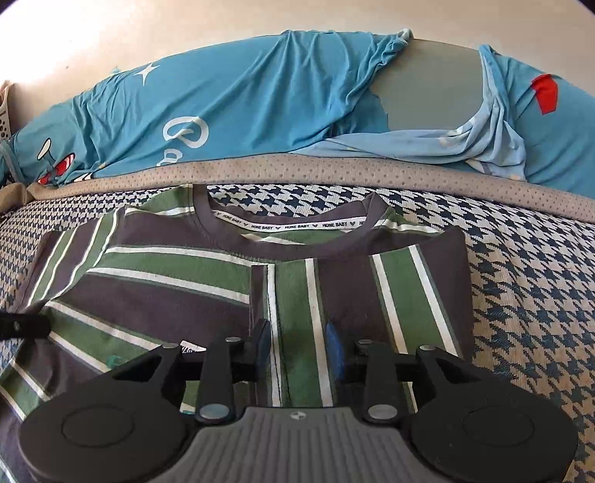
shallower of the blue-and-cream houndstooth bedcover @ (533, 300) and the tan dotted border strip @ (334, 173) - The blue-and-cream houndstooth bedcover.
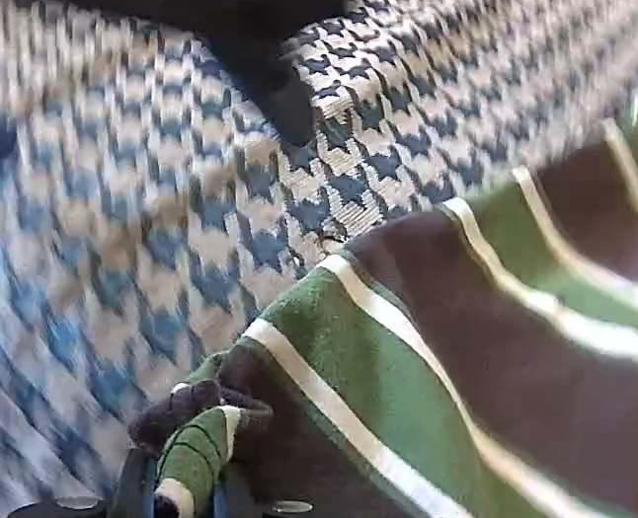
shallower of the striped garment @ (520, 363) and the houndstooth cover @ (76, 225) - The striped garment.
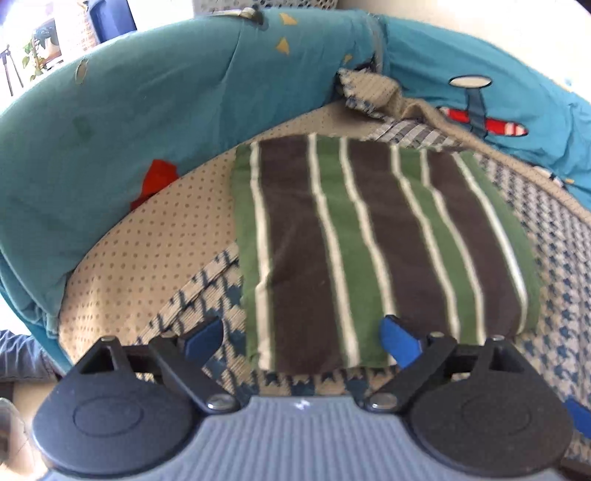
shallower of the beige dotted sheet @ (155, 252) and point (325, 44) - The beige dotted sheet @ (155, 252).
